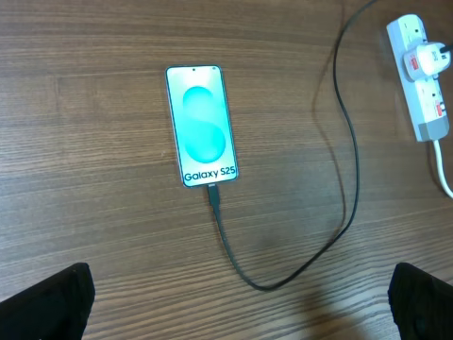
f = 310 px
[INFO] vertical TCP jog to the phone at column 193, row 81 in wrist frame: 0.6 cm up
[INFO] gripper approach offset of the phone: 31.2 cm
[INFO] L/R offset from the gripper to the phone: 6.1 cm to the left
